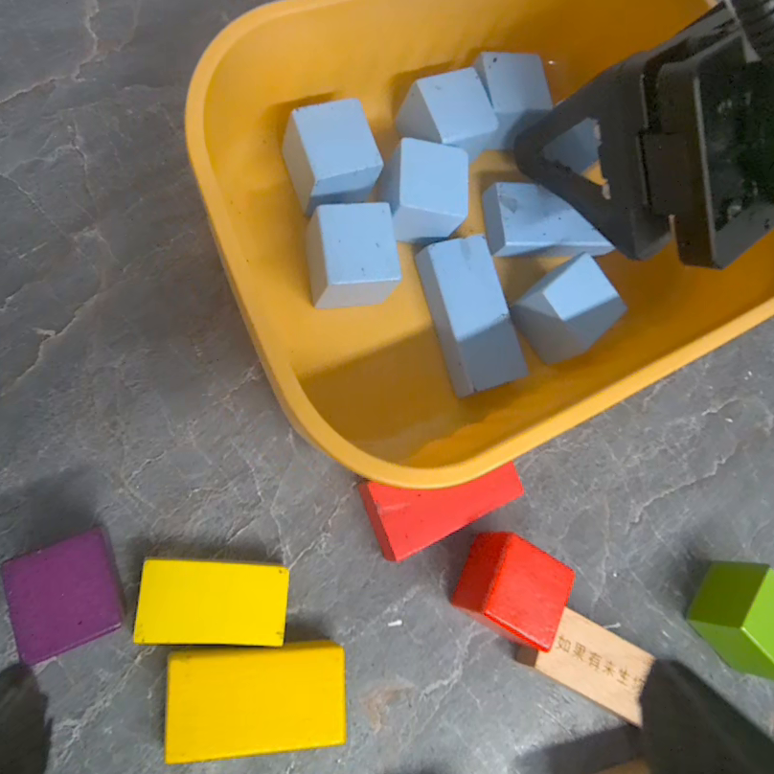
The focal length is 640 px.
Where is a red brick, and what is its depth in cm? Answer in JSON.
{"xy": [415, 517], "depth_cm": 24.1}
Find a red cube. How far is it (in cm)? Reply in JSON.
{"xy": [516, 585], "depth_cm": 22.9}
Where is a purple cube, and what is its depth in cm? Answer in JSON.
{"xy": [63, 598], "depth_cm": 19.2}
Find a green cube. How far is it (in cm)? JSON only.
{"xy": [760, 626], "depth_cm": 25.0}
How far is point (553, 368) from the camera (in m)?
0.27
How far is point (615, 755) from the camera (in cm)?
25.2
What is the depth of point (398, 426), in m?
0.26
